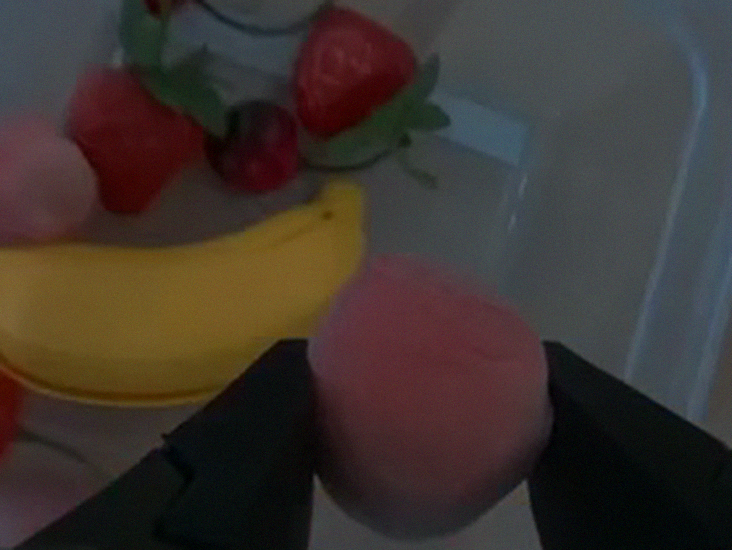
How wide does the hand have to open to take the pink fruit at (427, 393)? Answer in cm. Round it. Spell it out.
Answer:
three centimetres
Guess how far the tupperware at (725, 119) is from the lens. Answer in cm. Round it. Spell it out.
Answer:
twenty-four centimetres
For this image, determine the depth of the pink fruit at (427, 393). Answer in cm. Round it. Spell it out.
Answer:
nine centimetres
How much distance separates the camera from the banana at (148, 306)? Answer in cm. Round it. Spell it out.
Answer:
sixteen centimetres
